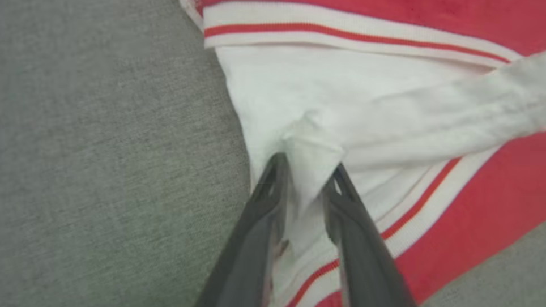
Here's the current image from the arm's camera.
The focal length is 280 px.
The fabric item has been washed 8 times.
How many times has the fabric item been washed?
The fabric item has been washed 8 times.
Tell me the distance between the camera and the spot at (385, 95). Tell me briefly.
It's 12 cm away.
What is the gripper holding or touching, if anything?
A white part of the fabric
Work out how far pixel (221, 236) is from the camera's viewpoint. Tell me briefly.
Estimated at 12 cm.
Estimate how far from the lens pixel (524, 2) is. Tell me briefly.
Depth: 14 cm.
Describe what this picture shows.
A gripper with two dark fingers is pinching a piece of red and white striped fabric that lies on a plain grey surface.
